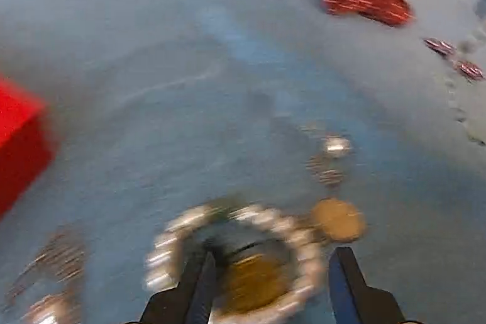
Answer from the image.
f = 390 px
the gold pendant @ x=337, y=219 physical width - 2.7 cm.
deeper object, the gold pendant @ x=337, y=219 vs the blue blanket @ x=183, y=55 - The blue blanket.
